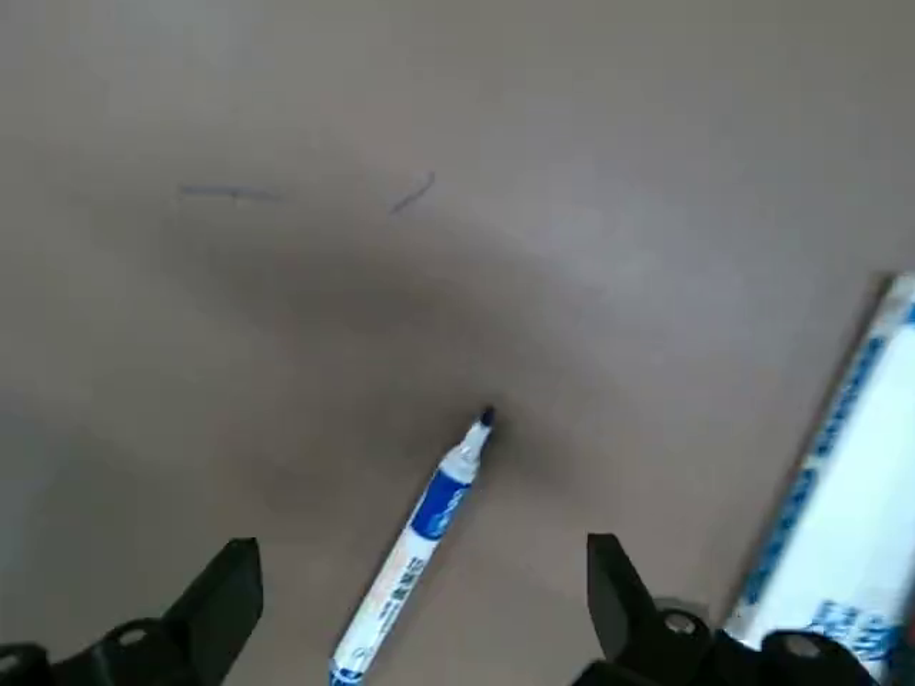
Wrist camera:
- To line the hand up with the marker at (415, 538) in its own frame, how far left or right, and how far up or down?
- Left 0.9 cm, down 3.1 cm.
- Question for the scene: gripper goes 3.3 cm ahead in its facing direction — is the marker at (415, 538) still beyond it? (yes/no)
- Yes.
